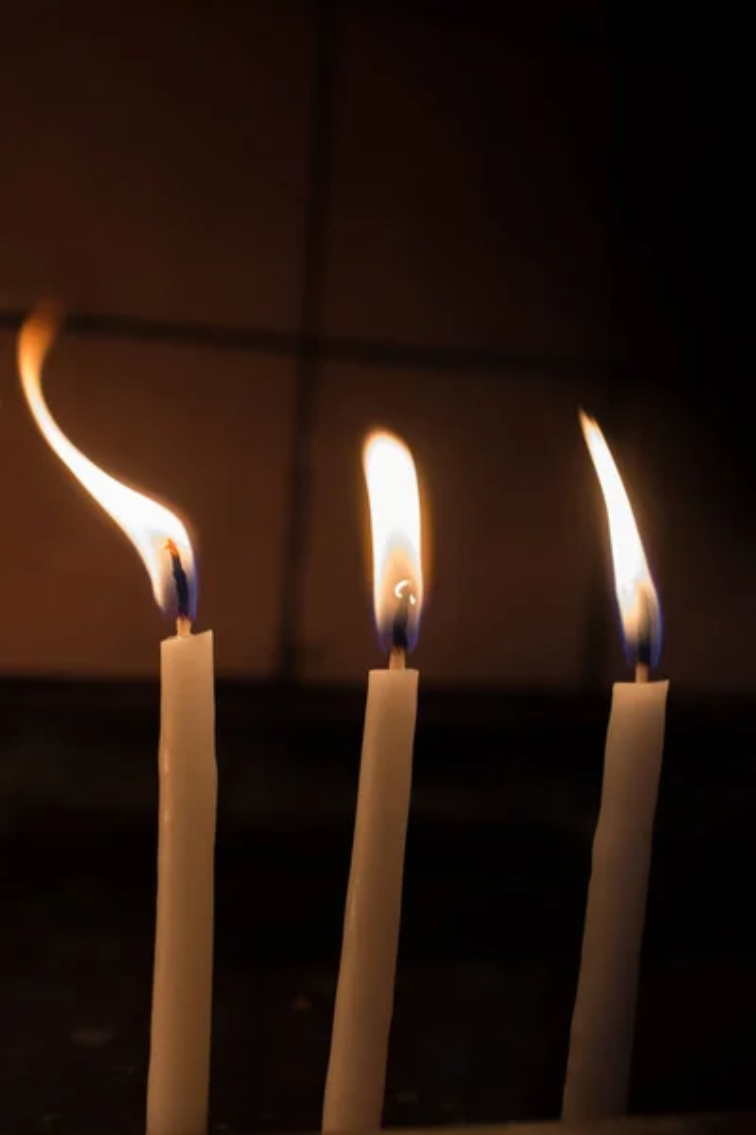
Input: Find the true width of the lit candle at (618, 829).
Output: ~11 mm
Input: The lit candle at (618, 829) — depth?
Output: ~360 mm
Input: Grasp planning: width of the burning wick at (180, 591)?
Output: ~2 mm
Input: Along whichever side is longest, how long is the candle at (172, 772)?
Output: ~153 mm
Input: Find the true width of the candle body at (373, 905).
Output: ~10 mm
